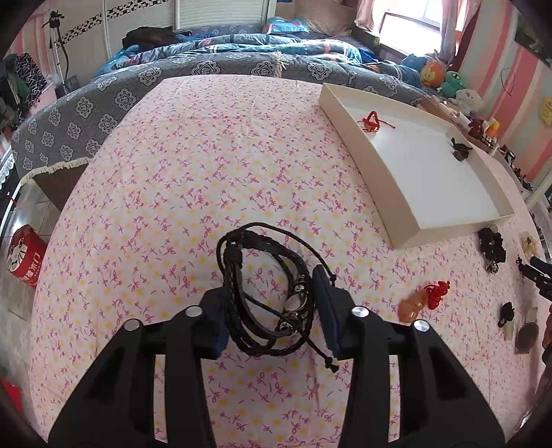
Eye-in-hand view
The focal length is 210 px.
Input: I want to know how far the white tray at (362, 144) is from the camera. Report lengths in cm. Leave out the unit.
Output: 18.7
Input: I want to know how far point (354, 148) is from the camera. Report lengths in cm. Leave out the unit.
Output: 20.3
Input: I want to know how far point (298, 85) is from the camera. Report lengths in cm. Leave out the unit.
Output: 31.2
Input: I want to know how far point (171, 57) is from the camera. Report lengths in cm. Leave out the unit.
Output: 87.5
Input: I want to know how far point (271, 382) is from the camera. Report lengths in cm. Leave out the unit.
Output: 9.5
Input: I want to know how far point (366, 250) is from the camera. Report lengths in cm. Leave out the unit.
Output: 15.1
